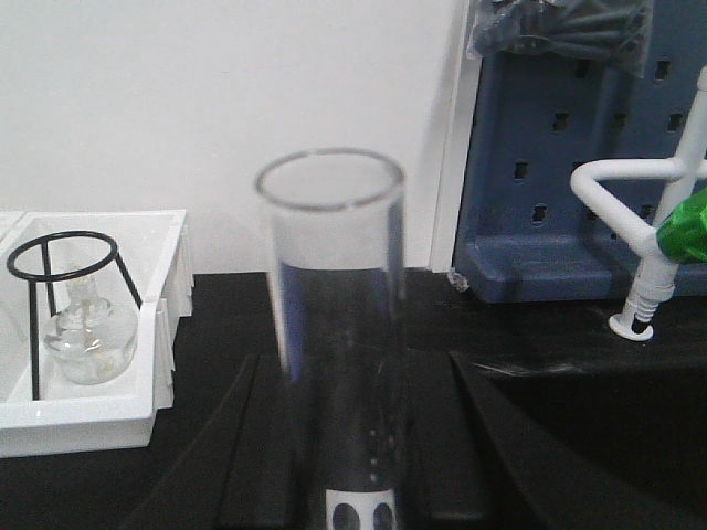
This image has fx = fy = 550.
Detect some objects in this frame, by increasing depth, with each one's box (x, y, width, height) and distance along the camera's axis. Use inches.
white pipe frame: [570, 66, 137, 275], 15.0 in
white tray: [0, 211, 193, 246], 15.4 in
clear glass bottle: [43, 275, 94, 109], 18.5 in
clear plastic bag: [467, 0, 186, 77], 20.0 in
blue perforated metal panel: [454, 0, 253, 301], 26.2 in

